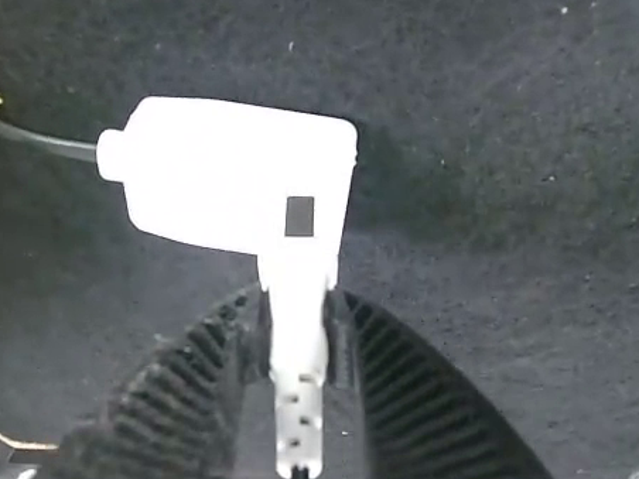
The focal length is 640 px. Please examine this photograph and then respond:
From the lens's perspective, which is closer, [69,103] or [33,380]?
[69,103]

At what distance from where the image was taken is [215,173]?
132mm

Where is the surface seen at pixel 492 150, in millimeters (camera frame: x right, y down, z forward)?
(38, -19, 139)

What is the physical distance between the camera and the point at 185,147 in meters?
0.134

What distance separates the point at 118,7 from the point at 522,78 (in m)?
0.083

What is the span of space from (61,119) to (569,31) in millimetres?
113

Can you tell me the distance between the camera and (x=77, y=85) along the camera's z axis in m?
0.145

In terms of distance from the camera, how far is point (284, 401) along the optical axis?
12.9 cm

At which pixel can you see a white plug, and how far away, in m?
(297, 387), 0.127 m

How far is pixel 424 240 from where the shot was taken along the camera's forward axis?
15.8 cm

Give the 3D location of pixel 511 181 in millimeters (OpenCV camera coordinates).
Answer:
(43, -13, 143)

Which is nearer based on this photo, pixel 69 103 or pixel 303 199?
pixel 303 199

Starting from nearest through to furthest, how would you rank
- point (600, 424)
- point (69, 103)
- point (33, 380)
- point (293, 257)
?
point (293, 257) < point (69, 103) < point (600, 424) < point (33, 380)

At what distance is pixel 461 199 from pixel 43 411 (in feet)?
0.570

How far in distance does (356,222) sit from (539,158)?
4.5 cm

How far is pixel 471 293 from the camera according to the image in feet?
0.546

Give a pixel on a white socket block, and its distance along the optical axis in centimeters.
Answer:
[231,175], 13.1 centimeters

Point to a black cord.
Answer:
(20, 134)

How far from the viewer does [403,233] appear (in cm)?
15.7

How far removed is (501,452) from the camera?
8.8 centimetres

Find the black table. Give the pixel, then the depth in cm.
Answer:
[569, 105], 13.0 cm
